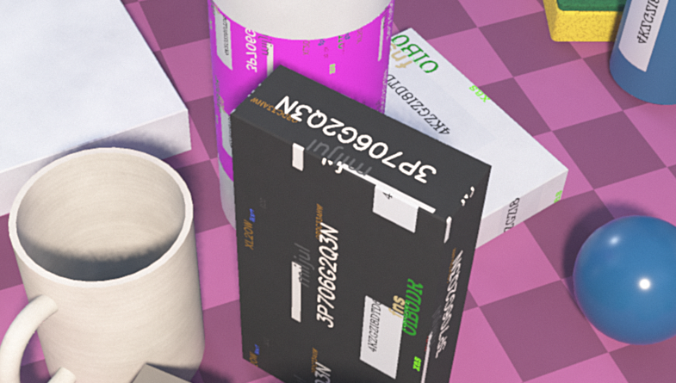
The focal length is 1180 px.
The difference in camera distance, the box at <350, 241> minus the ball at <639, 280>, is -0.091 meters.
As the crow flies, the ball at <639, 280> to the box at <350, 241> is 0.167 meters.
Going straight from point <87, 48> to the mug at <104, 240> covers 0.149 meters.
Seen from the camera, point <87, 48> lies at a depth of 0.686 meters.
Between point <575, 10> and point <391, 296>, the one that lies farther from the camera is point <575, 10>.
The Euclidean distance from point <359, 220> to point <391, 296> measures 0.040 meters.
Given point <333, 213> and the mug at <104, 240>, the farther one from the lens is the mug at <104, 240>.
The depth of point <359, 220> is 0.455 meters.
